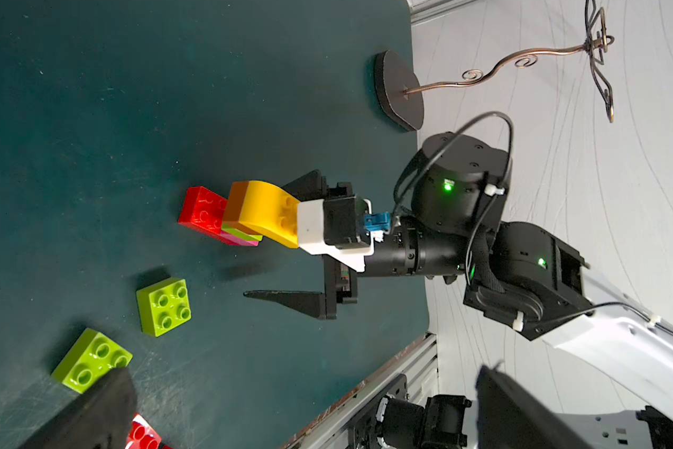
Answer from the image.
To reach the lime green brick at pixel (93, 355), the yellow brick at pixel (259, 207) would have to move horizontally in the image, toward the left.
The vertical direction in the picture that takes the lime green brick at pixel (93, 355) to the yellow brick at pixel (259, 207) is up.
